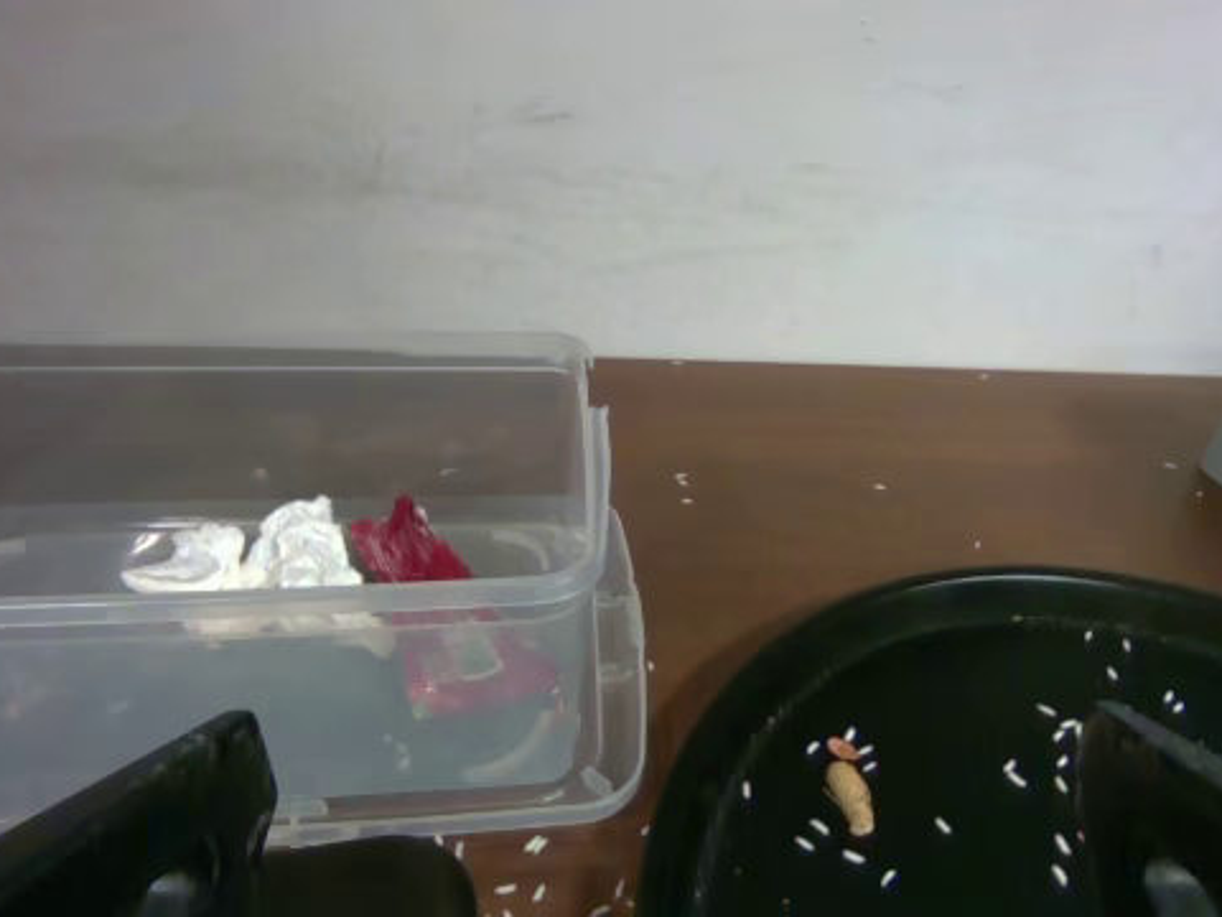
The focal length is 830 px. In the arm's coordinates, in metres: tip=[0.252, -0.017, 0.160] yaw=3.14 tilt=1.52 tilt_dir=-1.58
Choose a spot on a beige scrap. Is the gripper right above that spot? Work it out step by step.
Beige scrap: at (854, 796)
Where the gripper would land: below the picture
Offset right in the picture ≈ 0.072 m
Offset up in the picture ≈ 0.126 m
Picture right, in the arm's axes = (cos(yaw), sin(yaw)) = (cos(3.14), sin(3.14)) = (-1.000, 0.002)
Picture up, in the arm's axes = (-sin(yaw), cos(yaw)) = (-0.002, -1.000)
Move = offset right × picture right + offset up × picture up = 0.072 × (-1.000, 0.002) + 0.126 × (-0.002, -1.000) = (-0.072, -0.126) m
Target = tip + move = (0.252, -0.017) + (-0.072, -0.126) = (0.180, -0.143) m
Distance to move = √((-0.072)² + (-0.126)²) = 0.145 m
Lined up (within 0.02 m)? 0.145 ≥ 0.02, so no
